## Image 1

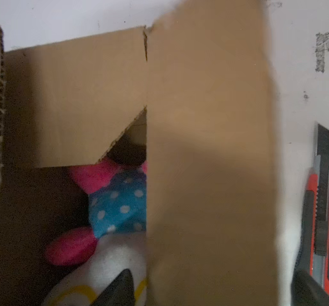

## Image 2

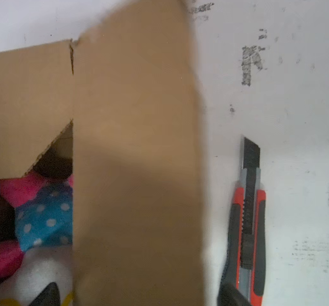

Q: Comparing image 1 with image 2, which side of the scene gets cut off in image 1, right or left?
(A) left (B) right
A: (B) right
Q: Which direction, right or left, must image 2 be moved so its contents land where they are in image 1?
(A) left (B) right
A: (B) right
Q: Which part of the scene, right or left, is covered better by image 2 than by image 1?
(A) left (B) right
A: (B) right
